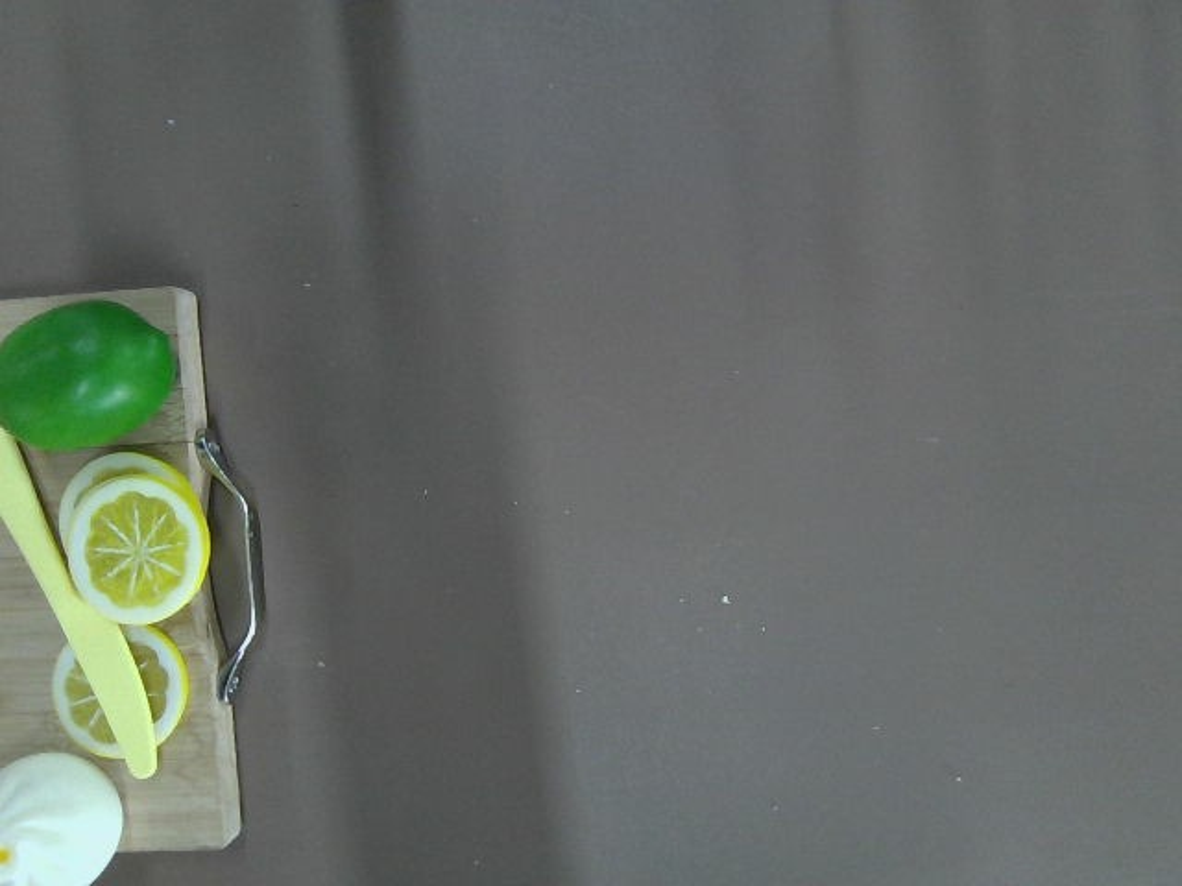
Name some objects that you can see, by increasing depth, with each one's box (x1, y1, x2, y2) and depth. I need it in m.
white garlic bulb: [0, 753, 124, 886], 0.337 m
yellow lemon slice: [65, 474, 211, 624], 0.342 m
yellow lemon slice: [57, 450, 196, 541], 0.348 m
yellow plastic knife: [0, 428, 157, 779], 0.352 m
yellow lemon slice: [52, 626, 190, 759], 0.356 m
wooden cutting board: [0, 288, 240, 851], 0.362 m

